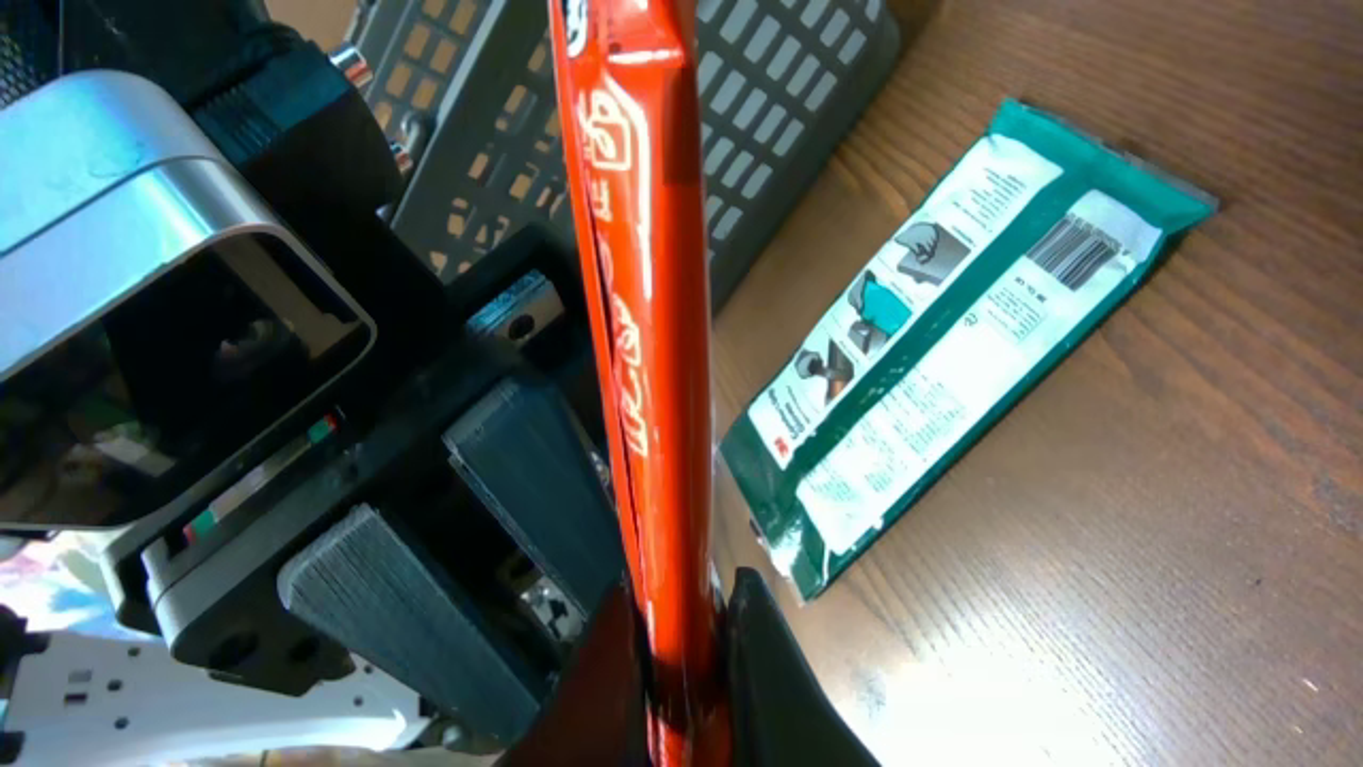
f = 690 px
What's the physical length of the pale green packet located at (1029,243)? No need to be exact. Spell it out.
thirty centimetres

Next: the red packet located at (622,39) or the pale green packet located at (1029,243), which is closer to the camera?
the red packet

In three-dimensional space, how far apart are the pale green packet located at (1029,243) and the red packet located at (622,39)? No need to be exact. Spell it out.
thirty-seven centimetres

